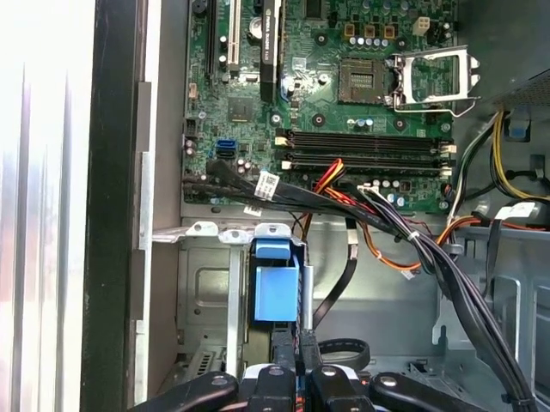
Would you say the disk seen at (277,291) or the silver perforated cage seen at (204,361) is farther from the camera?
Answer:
silver perforated cage
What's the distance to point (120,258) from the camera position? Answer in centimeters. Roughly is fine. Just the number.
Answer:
15
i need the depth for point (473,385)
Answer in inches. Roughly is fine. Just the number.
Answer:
11
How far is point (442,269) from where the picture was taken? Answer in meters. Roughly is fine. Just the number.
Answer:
0.24
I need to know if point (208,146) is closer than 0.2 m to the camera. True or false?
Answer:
False.
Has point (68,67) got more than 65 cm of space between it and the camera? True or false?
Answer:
False.
